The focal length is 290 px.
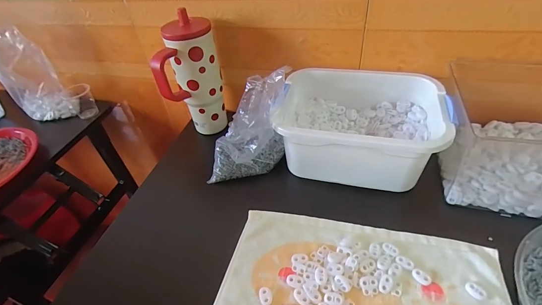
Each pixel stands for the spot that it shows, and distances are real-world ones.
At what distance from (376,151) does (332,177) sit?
0.09 metres

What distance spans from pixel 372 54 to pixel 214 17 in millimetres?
298

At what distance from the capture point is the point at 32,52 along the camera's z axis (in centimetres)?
66.7

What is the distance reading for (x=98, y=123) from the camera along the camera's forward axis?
0.74 meters

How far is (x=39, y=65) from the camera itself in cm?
68.0

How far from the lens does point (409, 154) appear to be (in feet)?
1.32

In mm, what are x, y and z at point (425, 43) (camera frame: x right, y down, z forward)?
(250, -176, 475)

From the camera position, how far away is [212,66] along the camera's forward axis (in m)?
0.53

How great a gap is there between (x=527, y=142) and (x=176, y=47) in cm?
59.5

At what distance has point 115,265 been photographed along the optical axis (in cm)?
54.2

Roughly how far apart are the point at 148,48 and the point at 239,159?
1.169ft

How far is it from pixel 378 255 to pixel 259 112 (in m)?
0.28

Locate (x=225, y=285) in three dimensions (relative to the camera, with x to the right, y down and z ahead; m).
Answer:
(-0.060, 0.173, 0.379)

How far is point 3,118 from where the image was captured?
79.6 cm

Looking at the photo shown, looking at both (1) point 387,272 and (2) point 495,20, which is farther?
(2) point 495,20

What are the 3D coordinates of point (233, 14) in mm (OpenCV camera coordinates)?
(-68, -254, 535)

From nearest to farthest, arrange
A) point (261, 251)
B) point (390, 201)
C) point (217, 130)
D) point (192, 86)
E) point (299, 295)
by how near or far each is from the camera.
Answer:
point (299, 295), point (261, 251), point (390, 201), point (192, 86), point (217, 130)

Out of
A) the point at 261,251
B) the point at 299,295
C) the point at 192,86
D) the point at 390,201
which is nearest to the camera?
the point at 299,295

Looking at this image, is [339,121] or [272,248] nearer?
[272,248]

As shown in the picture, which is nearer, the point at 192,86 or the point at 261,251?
the point at 261,251

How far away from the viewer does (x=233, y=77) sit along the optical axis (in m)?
0.62

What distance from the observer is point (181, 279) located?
2.296 ft

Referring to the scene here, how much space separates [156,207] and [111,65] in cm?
40.3
